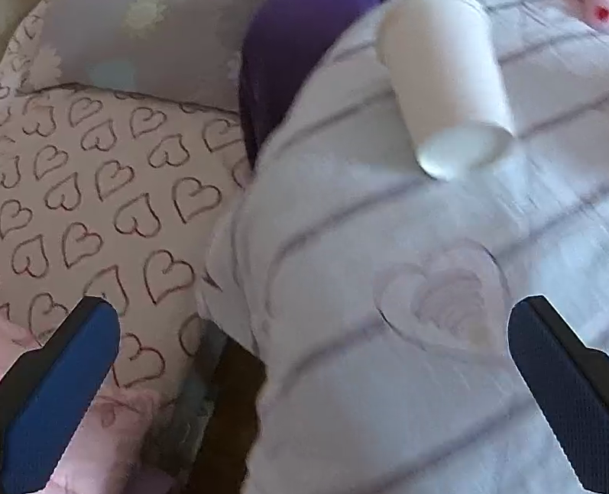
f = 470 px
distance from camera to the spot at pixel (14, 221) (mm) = 809
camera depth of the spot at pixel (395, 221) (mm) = 241
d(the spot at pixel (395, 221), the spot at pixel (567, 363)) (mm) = 162
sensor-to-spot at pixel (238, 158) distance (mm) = 838
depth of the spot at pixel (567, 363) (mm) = 84
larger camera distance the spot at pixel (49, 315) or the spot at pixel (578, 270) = spot at pixel (49, 315)
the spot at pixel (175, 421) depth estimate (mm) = 679
